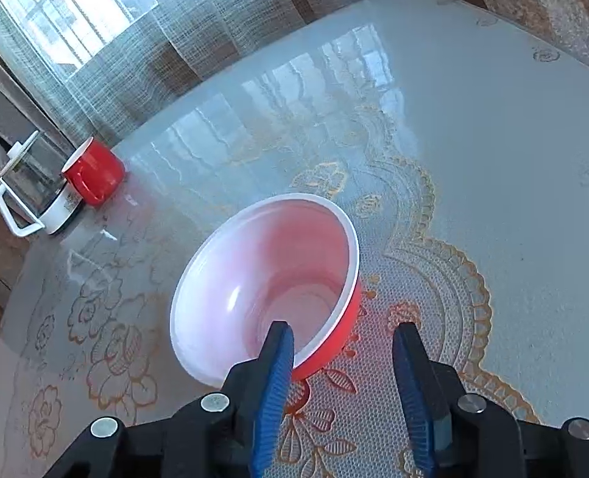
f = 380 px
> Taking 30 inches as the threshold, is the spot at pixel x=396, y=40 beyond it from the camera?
no
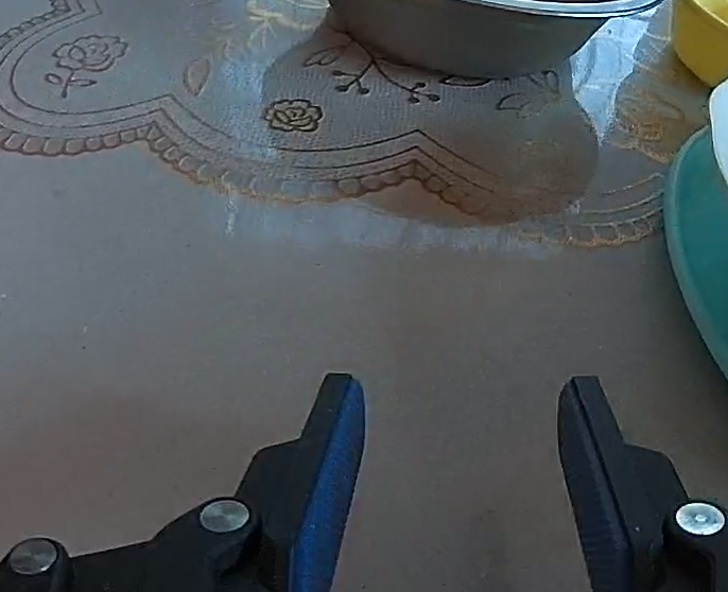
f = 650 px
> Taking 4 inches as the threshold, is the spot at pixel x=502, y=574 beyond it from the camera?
yes
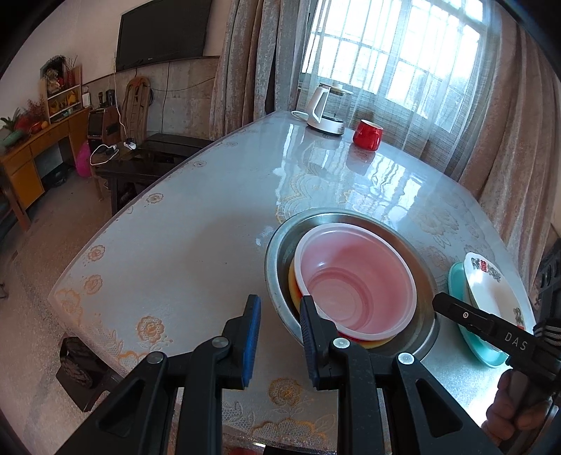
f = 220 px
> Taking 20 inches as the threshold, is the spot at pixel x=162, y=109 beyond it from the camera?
yes
